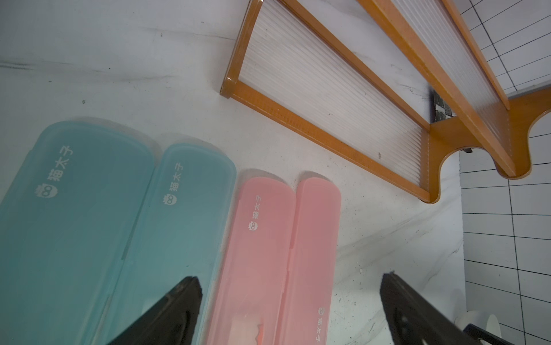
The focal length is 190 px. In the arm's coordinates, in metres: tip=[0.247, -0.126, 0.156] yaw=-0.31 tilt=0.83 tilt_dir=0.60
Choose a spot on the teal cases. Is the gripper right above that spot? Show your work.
Teal cases: pixel (119, 224)
Going straight down, the gripper lands at: (215, 243)
Offset right in the picture ≈ -0.078 m
Offset up in the picture ≈ 0.022 m
Picture right, in the arm's axes = (cos(yaw), sin(yaw)) = (cos(-0.31), sin(-0.31)) = (0.952, -0.305)
Picture up, in the arm's axes = (-sin(yaw), cos(yaw)) = (0.305, 0.952)
Move = offset right × picture right + offset up × picture up = -0.078 × (0.952, -0.305) + 0.022 × (0.305, 0.952) = (-0.068, 0.045) m
New position = tip + move = (0.247, -0.126) + (-0.068, 0.045) = (0.179, -0.081) m
Length of the move = √((-0.068)² + 0.045²) = 0.082 m
Lined up (within 0.02 m)? 0.082 ≥ 0.02, so no
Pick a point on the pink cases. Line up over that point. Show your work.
Pink cases: pixel (269, 238)
Going straight down, the gripper lands at: (215, 243)
Offset right in the picture ≈ 0.062 m
Offset up in the picture ≈ -0.001 m
Picture right, in the arm's axes = (cos(yaw), sin(yaw)) = (cos(-0.31), sin(-0.31)) = (0.952, -0.305)
Picture up, in the arm's axes = (-sin(yaw), cos(yaw)) = (0.305, 0.952)
Move = offset right × picture right + offset up × picture up = 0.062 × (0.952, -0.305) + (-0.001) × (0.305, 0.952) = (0.059, -0.020) m
New position = tip + move = (0.247, -0.126) + (0.059, -0.020) = (0.306, -0.146) m
Length of the move = √(0.059² + (-0.020)²) = 0.062 m
Lined up already (within 0.02 m)? 0.062 ≥ 0.02, so no
